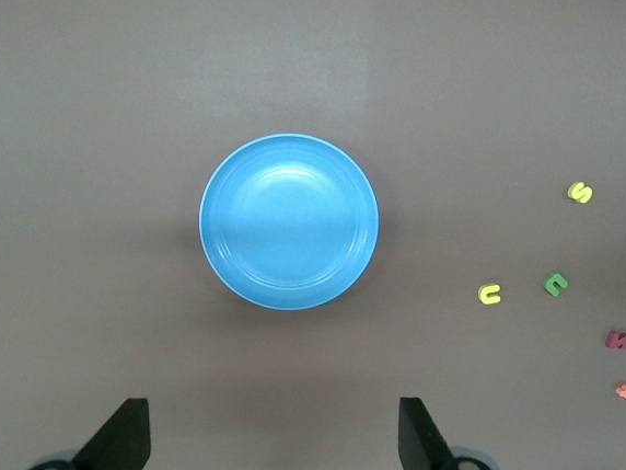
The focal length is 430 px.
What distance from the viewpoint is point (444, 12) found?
457 millimetres

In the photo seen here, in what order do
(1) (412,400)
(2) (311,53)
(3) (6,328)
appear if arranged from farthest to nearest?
(3) (6,328)
(2) (311,53)
(1) (412,400)

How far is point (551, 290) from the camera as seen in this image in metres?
0.525

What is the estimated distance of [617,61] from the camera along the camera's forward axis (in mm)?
481

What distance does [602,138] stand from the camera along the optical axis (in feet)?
1.632

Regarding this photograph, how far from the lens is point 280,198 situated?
0.476 metres

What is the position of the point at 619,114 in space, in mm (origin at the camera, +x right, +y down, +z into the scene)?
(350, -137, 493)

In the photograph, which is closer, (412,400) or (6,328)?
(412,400)

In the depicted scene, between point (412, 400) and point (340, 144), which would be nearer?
point (412, 400)

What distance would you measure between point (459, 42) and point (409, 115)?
91mm

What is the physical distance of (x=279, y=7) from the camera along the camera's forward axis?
0.443 m

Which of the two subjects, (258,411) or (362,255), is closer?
(362,255)

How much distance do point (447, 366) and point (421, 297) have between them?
0.102 metres

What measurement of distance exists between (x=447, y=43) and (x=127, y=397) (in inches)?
21.91

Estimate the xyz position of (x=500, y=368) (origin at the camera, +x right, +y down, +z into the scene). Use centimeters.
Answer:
(24.2, 17.3, 54.7)

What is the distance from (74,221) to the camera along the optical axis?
1.539 feet

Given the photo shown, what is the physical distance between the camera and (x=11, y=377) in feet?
1.633

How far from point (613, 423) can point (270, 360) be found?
476 millimetres

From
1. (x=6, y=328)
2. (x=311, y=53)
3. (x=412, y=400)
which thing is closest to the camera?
(x=412, y=400)

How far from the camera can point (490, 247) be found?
513mm

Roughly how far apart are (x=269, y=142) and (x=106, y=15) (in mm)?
209

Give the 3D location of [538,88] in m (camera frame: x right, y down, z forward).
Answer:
(0.252, -0.163, 0.480)

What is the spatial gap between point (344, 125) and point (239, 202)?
14.4cm
